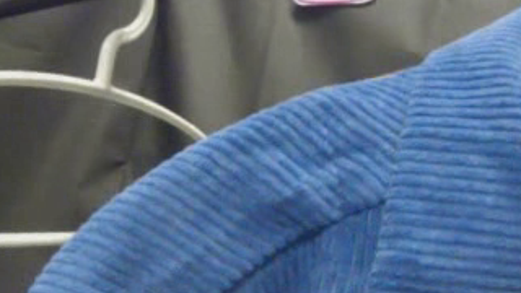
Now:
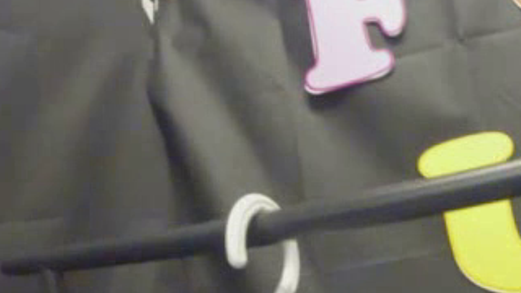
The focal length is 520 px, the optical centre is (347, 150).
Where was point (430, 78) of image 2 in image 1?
[406, 17]
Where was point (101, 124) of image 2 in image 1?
out of view
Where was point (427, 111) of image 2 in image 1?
[393, 43]
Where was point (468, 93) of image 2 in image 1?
[432, 35]
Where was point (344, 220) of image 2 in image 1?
out of view
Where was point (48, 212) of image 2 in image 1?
[30, 48]
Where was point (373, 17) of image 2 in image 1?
out of view
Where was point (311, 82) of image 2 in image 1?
out of view
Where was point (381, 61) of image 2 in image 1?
out of view
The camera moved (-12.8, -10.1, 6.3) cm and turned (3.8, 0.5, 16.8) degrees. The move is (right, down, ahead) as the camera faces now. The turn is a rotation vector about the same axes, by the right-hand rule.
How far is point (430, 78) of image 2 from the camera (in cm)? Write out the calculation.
Same point in image 1: (406, 17)
Lens distortion: too large to triangulate
Estimated depth ~ 91.1 cm
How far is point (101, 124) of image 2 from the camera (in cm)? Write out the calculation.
Same point in image 1: out of view, so can't triangulate
Estimated depth ~ 96.5 cm
